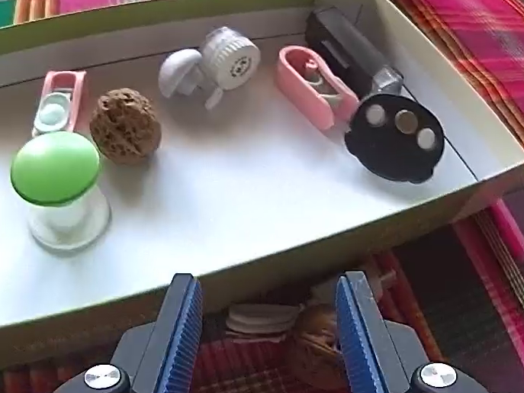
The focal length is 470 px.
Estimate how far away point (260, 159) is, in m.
0.210
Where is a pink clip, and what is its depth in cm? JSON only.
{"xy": [307, 83], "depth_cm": 22.2}
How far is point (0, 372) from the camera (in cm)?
13.4
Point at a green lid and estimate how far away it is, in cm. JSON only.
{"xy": [53, 169], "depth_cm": 15.0}
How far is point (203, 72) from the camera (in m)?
0.222
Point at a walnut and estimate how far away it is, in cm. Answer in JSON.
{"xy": [124, 127], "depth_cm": 18.1}
